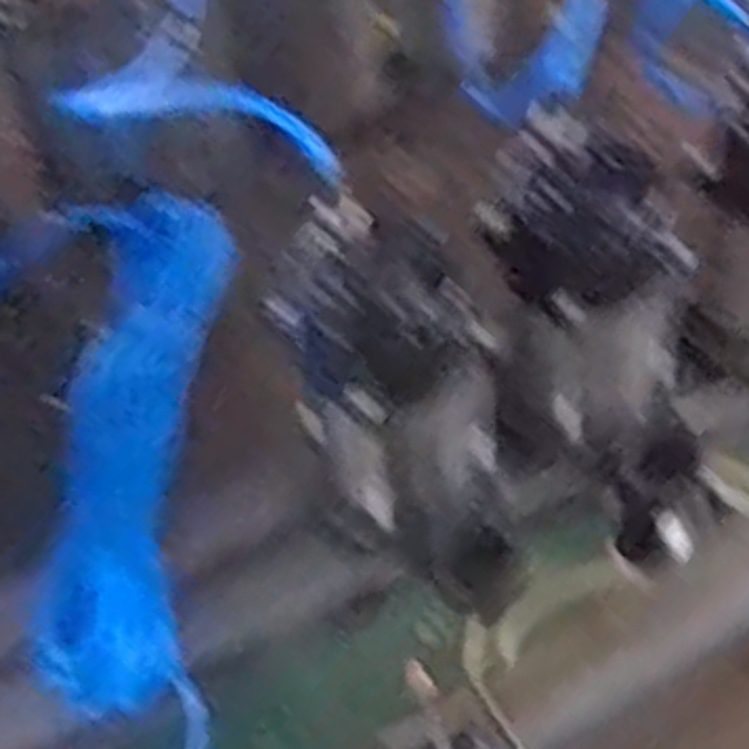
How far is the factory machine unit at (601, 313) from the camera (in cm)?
75.8
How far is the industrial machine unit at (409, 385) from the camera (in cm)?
71.8
